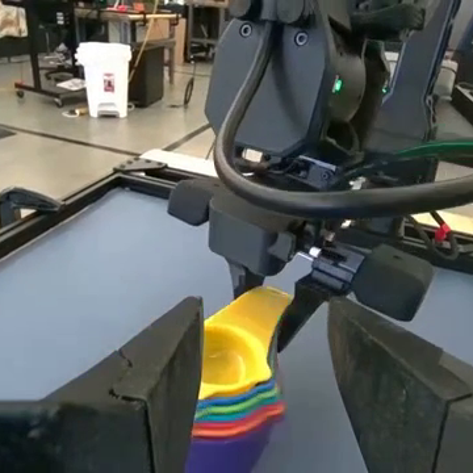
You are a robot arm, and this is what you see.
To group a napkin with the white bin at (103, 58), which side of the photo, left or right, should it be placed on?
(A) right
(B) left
B
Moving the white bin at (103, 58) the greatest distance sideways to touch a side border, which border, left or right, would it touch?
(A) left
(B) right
B
